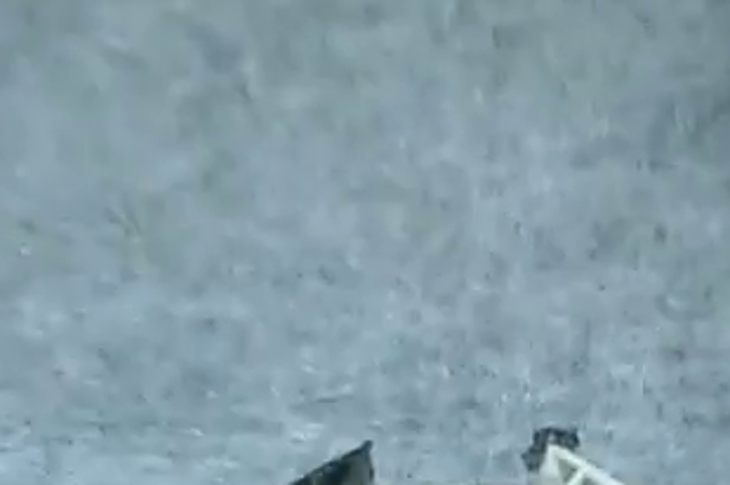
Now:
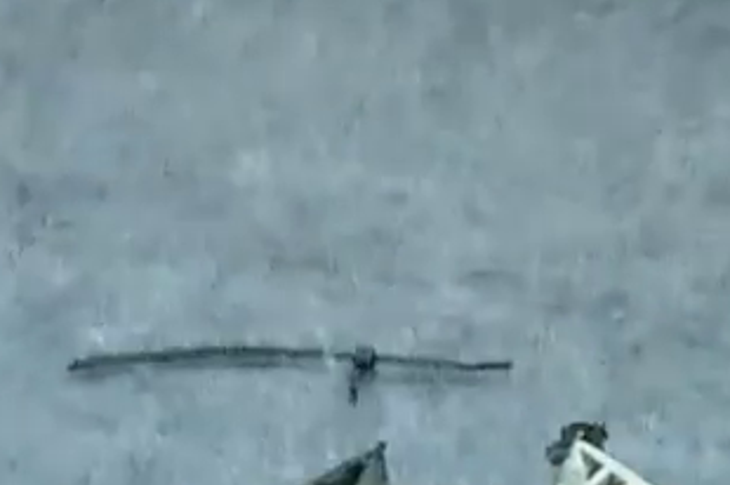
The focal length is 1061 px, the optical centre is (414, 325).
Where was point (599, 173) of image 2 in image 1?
[411, 247]
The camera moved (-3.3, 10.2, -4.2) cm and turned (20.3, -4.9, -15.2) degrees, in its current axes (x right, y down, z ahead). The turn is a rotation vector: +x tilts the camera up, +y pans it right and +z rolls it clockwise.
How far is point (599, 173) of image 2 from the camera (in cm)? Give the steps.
Same point in image 1: (411, 247)
Lens distortion: small
Without the rotation = (411, 247) rotated by (-20.3, 4.9, 15.2) degrees = (473, 642)
Parallax in y = 642 − 173 = 469 px
Pixels from centre = 642 − 325 = 317 px
Depth = (focal length × move down − pixels from centre × move ahead) ÷ parallax = (1061 × 10.2 − 317 × (-4.2)) ÷ 469 = (10822.2 − (-1331.4)) ÷ 469 = 12153.6 ÷ 469 = 25.9 cm
